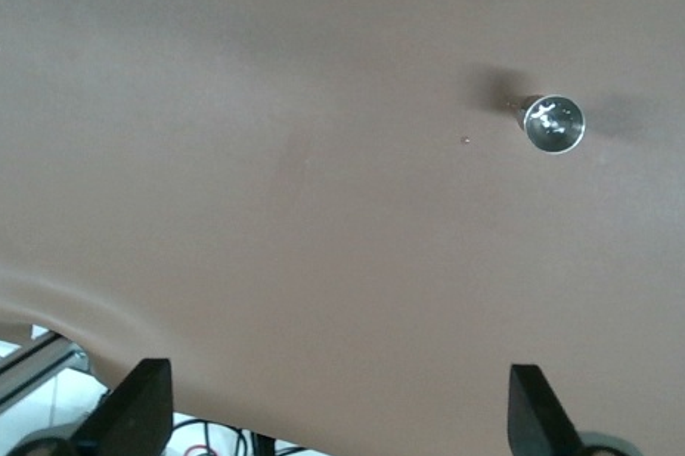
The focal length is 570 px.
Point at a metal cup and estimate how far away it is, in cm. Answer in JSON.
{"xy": [551, 118], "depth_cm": 47.2}
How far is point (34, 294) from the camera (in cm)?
71.2
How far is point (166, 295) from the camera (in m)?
0.688
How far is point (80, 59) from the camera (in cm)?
65.2
